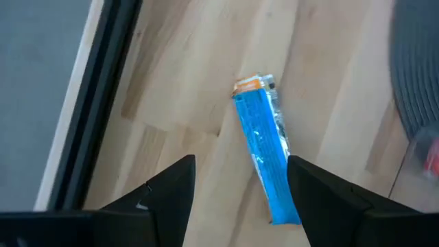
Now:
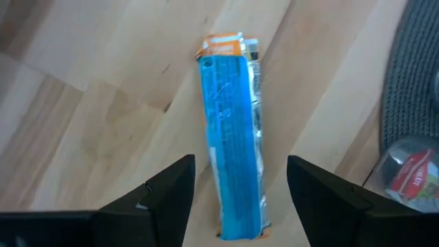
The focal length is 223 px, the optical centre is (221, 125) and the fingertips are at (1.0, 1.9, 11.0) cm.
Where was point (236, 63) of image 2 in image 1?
[258, 94]
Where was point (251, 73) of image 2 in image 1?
[269, 98]
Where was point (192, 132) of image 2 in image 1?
[238, 146]
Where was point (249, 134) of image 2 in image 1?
[276, 140]
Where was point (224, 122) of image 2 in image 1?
[257, 135]
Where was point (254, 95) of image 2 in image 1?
[274, 112]
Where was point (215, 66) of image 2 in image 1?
[244, 99]
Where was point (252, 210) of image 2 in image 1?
[291, 198]
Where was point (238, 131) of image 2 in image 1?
[268, 139]
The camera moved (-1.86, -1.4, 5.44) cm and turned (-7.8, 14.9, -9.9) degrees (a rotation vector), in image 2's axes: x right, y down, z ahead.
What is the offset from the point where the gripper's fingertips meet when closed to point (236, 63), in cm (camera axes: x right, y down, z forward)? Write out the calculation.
Match in image 1: (258, 94)
Lens distortion: small
With the camera's turn undone = (258, 94) rotated by (7.8, -14.9, 9.9) degrees = (208, 65)
Shift in x = 208 − 236 = -28 px
Pixels from centre = 208 − 221 = -13 px
Depth = (focal length × move right − pixels from centre × move ahead) ÷ shift = (223 × (-1.86) − (-13) × 5.44) ÷ (-28) = (-414.78 − (-70.72)) ÷ (-28) = -344.06 ÷ (-28) = 12.3 cm
Right of the camera = (x − centre x) × depth ÷ focal length = (236 − 221) × 12.3 ÷ 223 = 0.8 cm
Down from the camera = (y − centre y) × depth ÷ focal length = (63 − 125) × 12.3 ÷ 223 = -3.4 cm
From the fingertips = (right, down, depth) − fingertips = (0.8, -3.4, 12.3) − (1.0, 1.9, 11.0) = (-0.2, -5.3, 1.3) cm
Between the fingers? no
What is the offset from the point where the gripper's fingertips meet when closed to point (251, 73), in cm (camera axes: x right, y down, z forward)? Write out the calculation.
Match in image 1: (269, 98)
Lens distortion: small
With the camera's turn undone = (269, 98) rotated by (7.8, -14.9, 9.9) degrees = (217, 71)
Shift in x = 217 − 251 = -34 px
Pixels from centre = 217 − 221 = -4 px
Depth = (focal length × move right − pixels from centre × move ahead) ÷ shift = (223 × (-1.86) − (-4) × 5.44) ÷ (-34) = (-414.78 − (-21.76)) ÷ (-34) = -393.02 ÷ (-34) = 11.6 cm
Right of the camera = (x − centre x) × depth ÷ focal length = (251 − 221) × 11.6 ÷ 223 = 1.6 cm
Down from the camera = (y − centre y) × depth ÷ focal length = (73 − 125) × 11.6 ÷ 223 = -2.7 cm
From the fingertips = (right, down, depth) − fingertips = (1.6, -2.7, 11.6) − (1.0, 1.9, 11.0) = (0.6, -4.6, 0.6) cm
Between the fingers? no
